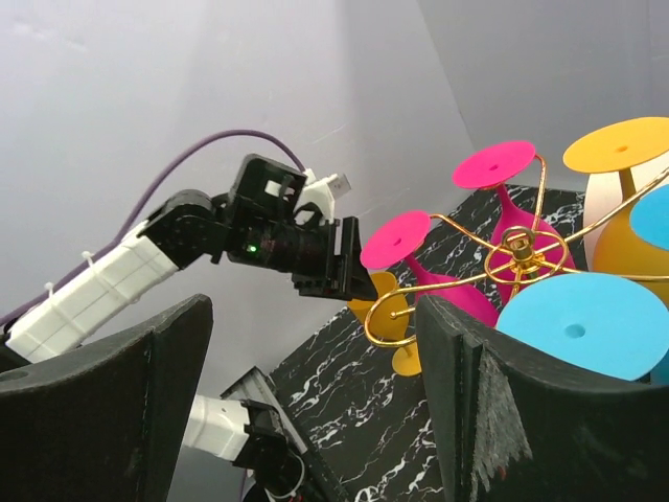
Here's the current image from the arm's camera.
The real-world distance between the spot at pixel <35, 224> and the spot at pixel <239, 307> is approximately 15.1 in.
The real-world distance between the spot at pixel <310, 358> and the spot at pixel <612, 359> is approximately 27.9 in.
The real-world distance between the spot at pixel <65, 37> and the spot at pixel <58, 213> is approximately 10.8 in.
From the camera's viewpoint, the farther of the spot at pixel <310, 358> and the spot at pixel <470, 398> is the spot at pixel <310, 358>.
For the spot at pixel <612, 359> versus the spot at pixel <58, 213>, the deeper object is the spot at pixel <58, 213>.
